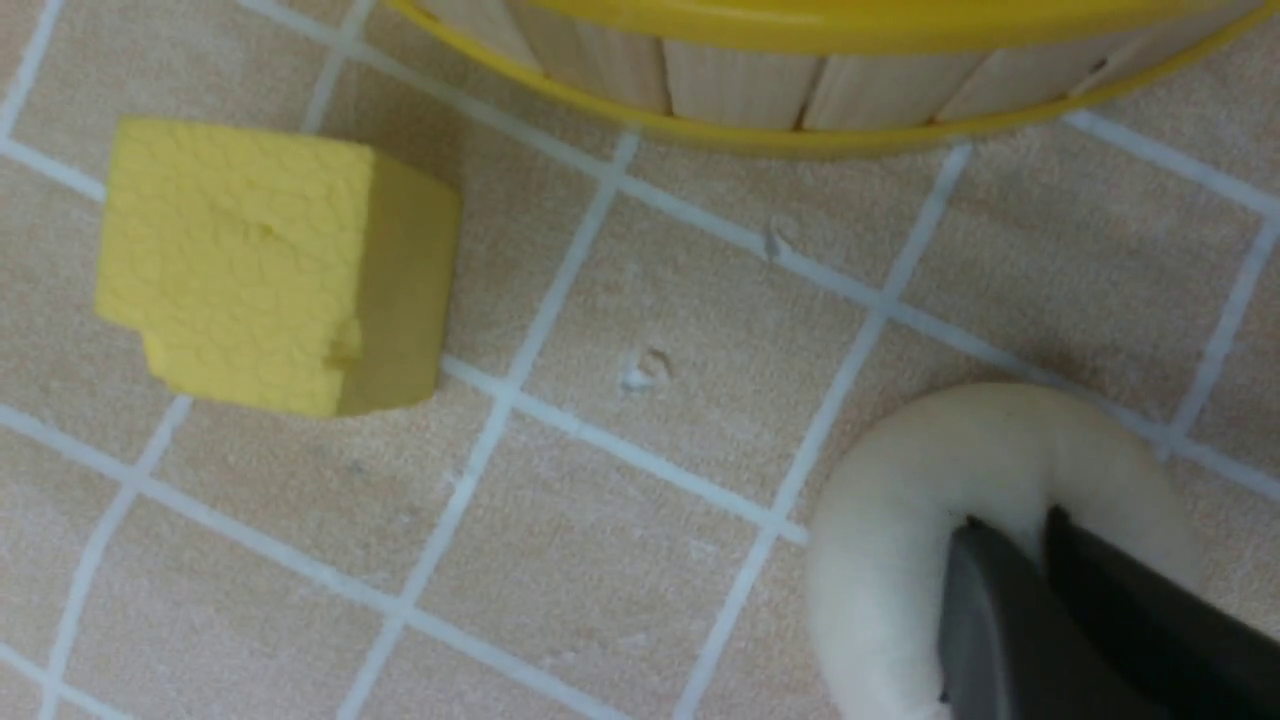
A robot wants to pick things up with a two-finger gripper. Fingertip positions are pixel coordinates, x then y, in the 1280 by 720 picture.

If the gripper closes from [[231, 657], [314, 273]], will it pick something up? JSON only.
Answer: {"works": false, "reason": "finger_hits_object"}

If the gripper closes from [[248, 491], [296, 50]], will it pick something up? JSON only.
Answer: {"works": true}

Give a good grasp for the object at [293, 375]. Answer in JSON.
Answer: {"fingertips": [[304, 469], [354, 90]]}

